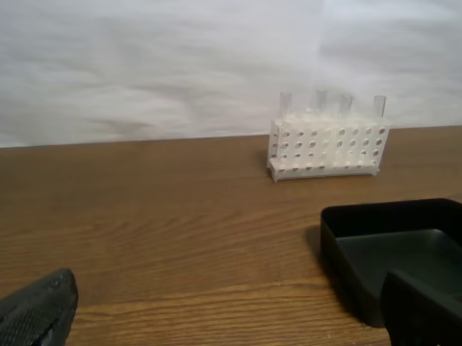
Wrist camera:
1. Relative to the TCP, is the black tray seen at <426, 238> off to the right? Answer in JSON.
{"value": true}
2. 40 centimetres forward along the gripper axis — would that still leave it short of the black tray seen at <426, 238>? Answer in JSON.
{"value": false}
